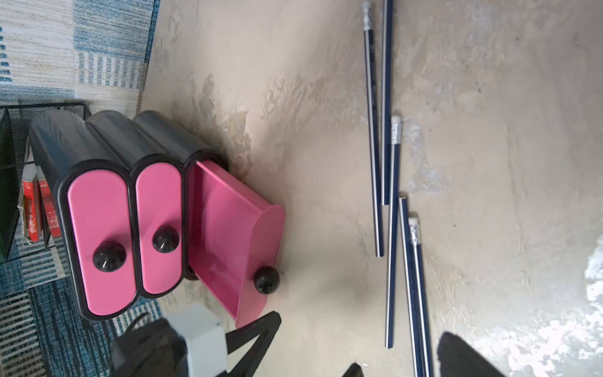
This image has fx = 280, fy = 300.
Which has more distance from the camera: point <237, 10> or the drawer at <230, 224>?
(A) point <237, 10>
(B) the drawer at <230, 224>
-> B
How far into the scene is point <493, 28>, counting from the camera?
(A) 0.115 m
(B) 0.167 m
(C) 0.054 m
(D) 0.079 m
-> B
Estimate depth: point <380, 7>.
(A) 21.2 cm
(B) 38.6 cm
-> A
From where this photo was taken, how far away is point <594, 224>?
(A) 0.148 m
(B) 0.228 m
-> A
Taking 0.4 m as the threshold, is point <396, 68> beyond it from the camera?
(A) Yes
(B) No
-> B
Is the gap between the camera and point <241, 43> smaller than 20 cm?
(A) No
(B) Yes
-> A
